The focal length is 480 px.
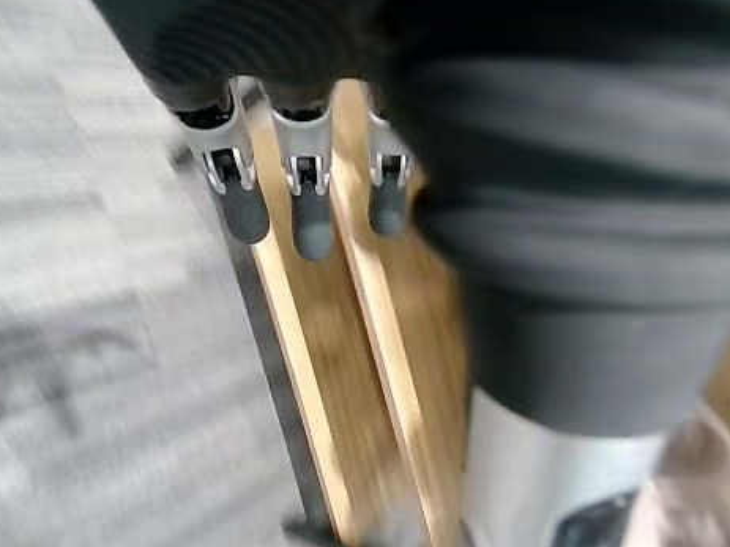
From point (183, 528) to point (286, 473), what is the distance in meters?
0.165

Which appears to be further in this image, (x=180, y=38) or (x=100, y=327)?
(x=100, y=327)

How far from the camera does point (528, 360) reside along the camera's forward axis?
64 mm

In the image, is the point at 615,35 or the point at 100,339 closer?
the point at 615,35

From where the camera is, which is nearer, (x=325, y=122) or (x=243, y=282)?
(x=325, y=122)

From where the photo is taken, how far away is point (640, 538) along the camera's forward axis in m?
0.346

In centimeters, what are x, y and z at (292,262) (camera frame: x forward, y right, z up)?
(62.0, -9.5, 1.4)

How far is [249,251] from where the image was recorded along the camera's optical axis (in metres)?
0.705

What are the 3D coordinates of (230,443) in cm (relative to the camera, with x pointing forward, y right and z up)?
(64.0, -18.8, -23.8)

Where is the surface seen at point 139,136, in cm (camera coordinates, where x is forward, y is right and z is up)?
(61.4, -29.0, 17.5)

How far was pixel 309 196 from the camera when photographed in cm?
15.2

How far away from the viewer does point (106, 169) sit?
58.0 cm

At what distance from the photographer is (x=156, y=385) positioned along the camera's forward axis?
22.96 inches

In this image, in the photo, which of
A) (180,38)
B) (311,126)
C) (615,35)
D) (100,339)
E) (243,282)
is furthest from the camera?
(243,282)

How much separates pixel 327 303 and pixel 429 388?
0.214m

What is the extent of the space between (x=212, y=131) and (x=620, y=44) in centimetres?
9.2

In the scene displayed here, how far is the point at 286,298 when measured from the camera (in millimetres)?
611

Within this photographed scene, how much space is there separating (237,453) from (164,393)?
138mm

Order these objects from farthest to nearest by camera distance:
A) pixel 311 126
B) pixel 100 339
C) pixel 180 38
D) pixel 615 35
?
1. pixel 100 339
2. pixel 311 126
3. pixel 180 38
4. pixel 615 35

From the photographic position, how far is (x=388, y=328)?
46.9 centimetres

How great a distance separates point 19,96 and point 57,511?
18.20 inches

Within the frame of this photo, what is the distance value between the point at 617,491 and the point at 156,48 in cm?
9.2

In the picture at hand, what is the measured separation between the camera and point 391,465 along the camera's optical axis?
677 millimetres
